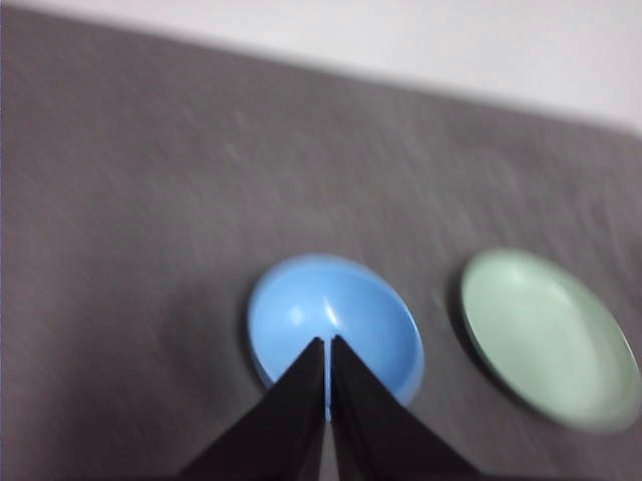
**Question:** How far into the scene is the spot at pixel (450,100), counting from the camera?
**Answer:** Roughly 81.3 centimetres.

**Question:** what is distance of the spot at pixel (567,270) to the camera
**Answer:** Roughly 58.6 centimetres.

**Question:** The spot at pixel (396,327) and the spot at pixel (587,287): which one is nearer to the camera?
**Answer:** The spot at pixel (396,327).

**Question:** The spot at pixel (537,31) or the spot at pixel (497,362): which one is nearer the camera?
**Answer:** The spot at pixel (497,362).

**Question:** Tell me the distance between the camera and the spot at pixel (317,381).
**Answer:** Roughly 9.7 centimetres.

**Question:** Could you tell me how far apart the spot at pixel (317,381) and the spot at pixel (537,31) really are?
**Answer:** Roughly 86.7 centimetres.

